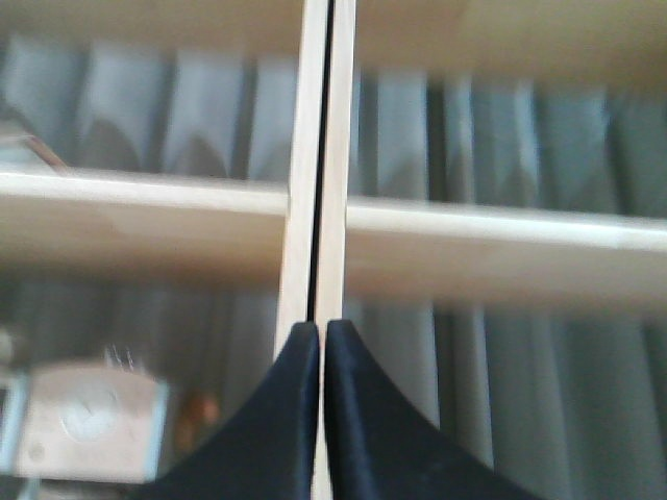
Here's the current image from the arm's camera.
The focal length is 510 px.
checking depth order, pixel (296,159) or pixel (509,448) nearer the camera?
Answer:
Pretty sure it's pixel (296,159).
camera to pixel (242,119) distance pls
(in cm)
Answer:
Roughly 79.4 centimeters.
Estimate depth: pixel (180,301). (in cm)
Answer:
That's 68.7 centimeters.
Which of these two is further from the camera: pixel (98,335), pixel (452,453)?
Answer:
I think pixel (98,335).
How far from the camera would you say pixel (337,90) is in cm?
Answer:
Somewhere near 39.3 centimeters.
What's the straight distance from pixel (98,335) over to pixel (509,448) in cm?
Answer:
About 53.9 centimeters, straight-line.
